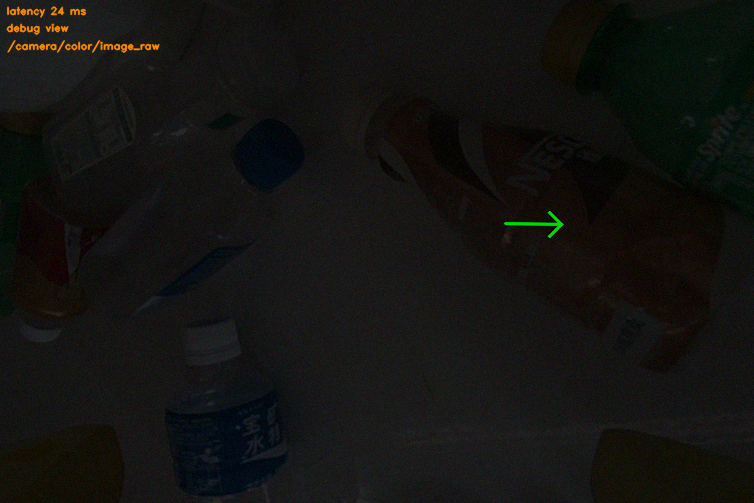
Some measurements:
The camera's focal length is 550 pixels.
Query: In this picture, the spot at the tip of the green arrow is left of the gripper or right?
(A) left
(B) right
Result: (B) right
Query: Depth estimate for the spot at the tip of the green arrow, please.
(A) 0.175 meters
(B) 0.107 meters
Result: (A) 0.175 meters
